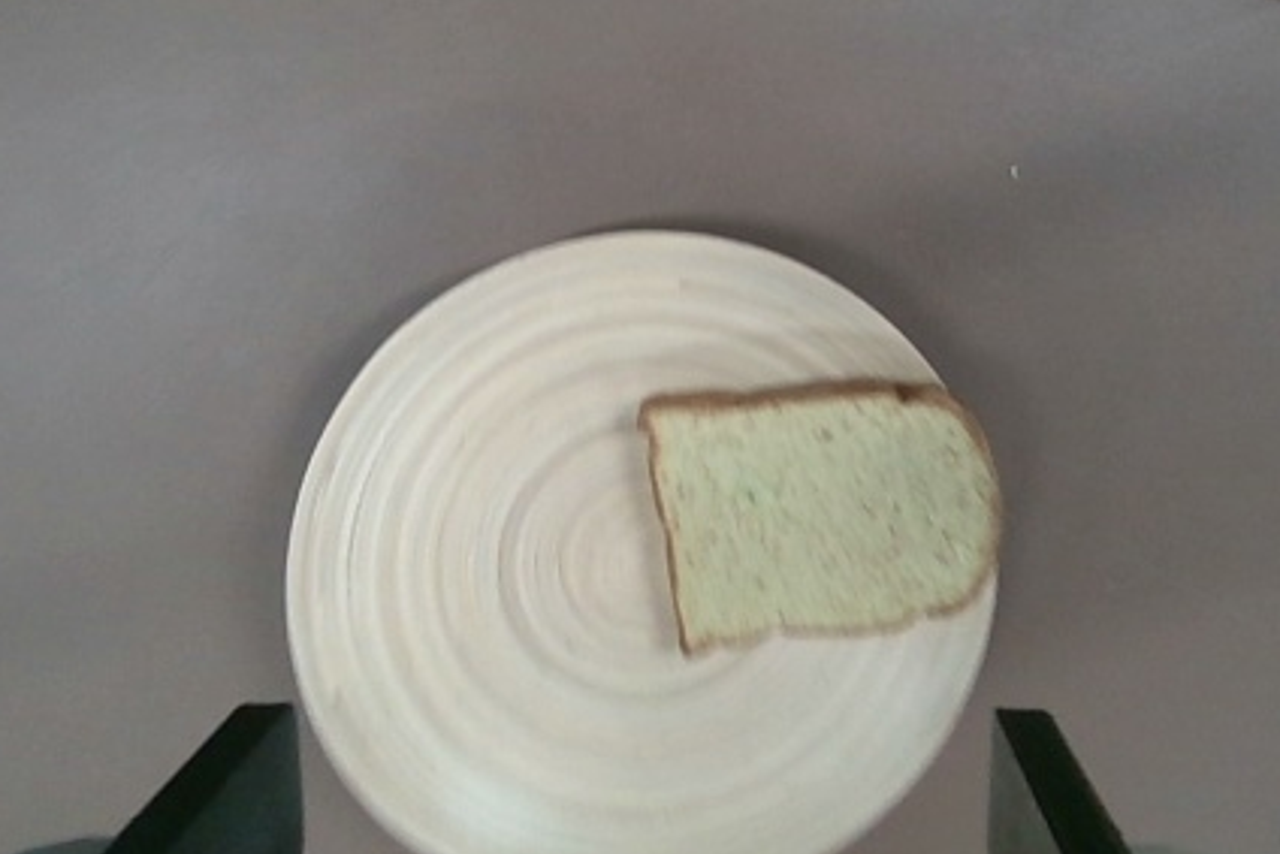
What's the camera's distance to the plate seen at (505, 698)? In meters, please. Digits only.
0.522
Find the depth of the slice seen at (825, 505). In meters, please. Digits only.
0.495
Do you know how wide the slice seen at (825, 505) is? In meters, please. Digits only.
0.141
